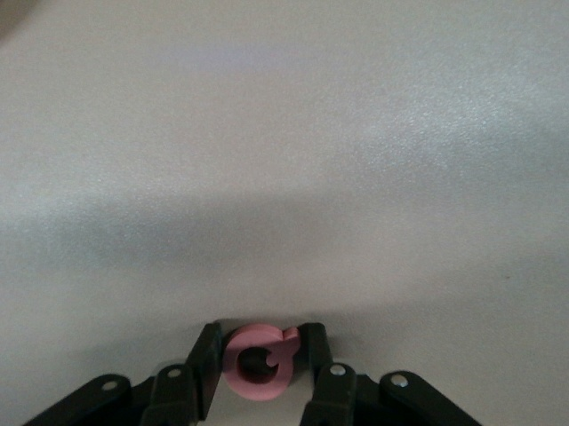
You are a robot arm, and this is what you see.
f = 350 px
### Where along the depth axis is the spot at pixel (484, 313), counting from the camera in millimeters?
Approximately 149 millimetres.

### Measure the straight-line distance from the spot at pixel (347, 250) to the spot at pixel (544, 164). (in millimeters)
I get 89 millimetres.

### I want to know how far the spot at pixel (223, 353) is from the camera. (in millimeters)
Around 150 millimetres.

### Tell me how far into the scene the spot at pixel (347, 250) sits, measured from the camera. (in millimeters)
It's about 150 millimetres away.

